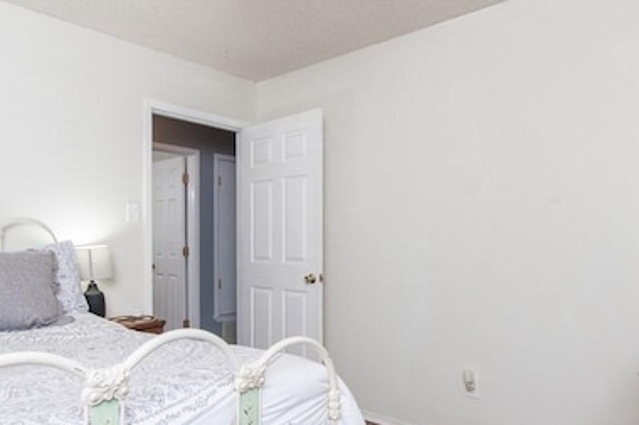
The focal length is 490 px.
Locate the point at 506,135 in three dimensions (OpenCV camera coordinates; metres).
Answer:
(1.01, -0.42, 2.69)

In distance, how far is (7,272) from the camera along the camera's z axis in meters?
2.07

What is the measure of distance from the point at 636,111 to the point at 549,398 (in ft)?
4.78

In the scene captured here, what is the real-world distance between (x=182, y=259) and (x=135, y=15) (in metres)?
2.84

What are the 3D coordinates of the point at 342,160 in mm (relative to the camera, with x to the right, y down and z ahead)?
(151, -360, 3396)

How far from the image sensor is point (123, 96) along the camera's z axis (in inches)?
121

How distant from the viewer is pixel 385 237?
10.3 ft

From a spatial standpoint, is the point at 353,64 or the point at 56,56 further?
the point at 353,64

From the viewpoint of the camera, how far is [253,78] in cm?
388

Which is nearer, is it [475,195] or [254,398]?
[254,398]

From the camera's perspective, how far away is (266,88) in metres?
3.93

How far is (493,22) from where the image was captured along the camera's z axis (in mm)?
2742

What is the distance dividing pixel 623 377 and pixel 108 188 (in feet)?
9.65

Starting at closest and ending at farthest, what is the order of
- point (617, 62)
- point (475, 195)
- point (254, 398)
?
point (254, 398)
point (617, 62)
point (475, 195)

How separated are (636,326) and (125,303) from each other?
2775 mm

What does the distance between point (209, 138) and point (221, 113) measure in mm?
1555

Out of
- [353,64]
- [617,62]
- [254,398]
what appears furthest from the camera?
[353,64]

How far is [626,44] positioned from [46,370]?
8.93 feet

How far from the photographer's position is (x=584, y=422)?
238 centimetres

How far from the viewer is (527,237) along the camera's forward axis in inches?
102

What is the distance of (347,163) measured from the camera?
3369mm

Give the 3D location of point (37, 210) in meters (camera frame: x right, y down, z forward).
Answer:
(-1.56, -0.01, 2.65)

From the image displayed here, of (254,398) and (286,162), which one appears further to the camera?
(286,162)
